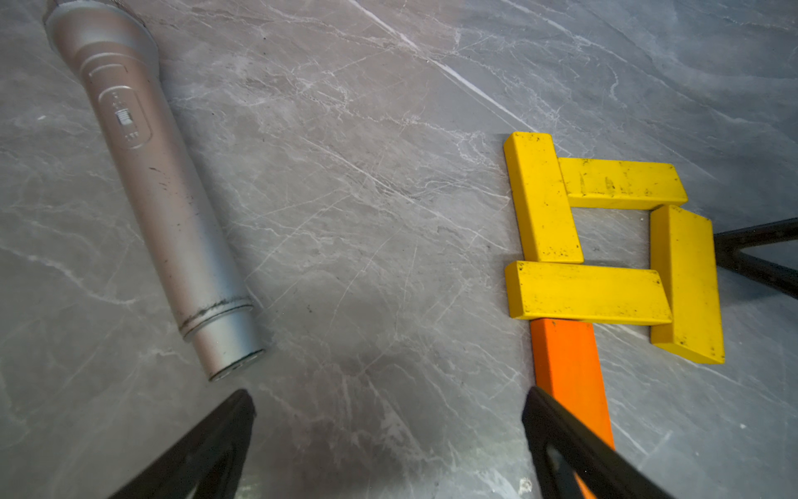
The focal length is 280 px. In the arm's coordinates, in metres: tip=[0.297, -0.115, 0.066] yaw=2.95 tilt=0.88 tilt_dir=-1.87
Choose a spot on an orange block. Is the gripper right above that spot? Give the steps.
Orange block: pixel (569, 376)
Spot straight below the gripper: (377, 392)
Gap right in the image ≈ 0.099 m
Gap up in the image ≈ 0.006 m
Image right, in the arm's axes = (cos(yaw), sin(yaw)) = (cos(2.95), sin(2.95)) = (-0.982, 0.190)
Image up, in the arm's axes = (-sin(yaw), cos(yaw)) = (-0.190, -0.982)
Move = gap right × image right + gap up × image up = 0.099 × (-0.982, 0.190) + 0.006 × (-0.190, -0.982) = (-0.098, 0.013) m
Target = tip + move = (0.297, -0.115) + (-0.098, 0.013) = (0.199, -0.102) m
Distance to move = √((-0.098)² + 0.013²) = 0.099 m
Lined up (within 0.02 m)? 0.099 ≥ 0.02, so no
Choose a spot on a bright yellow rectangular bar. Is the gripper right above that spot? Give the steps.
Bright yellow rectangular bar: pixel (683, 243)
Spot straight below the gripper: (377, 392)
Gap right in the image ≈ 0.194 m
Gap up in the image ≈ 0.079 m
Image right, in the arm's axes = (cos(yaw), sin(yaw)) = (cos(2.95), sin(2.95)) = (-0.982, 0.190)
Image up, in the arm's axes = (-sin(yaw), cos(yaw)) = (-0.190, -0.982)
Move = gap right × image right + gap up × image up = 0.194 × (-0.982, 0.190) + 0.079 × (-0.190, -0.982) = (-0.206, -0.041) m
Target = tip + move = (0.297, -0.115) + (-0.206, -0.041) = (0.091, -0.156) m
Distance to move = √((-0.206)² + (-0.041)²) = 0.210 m
Lined up (within 0.02 m)? 0.210 ≥ 0.02, so no
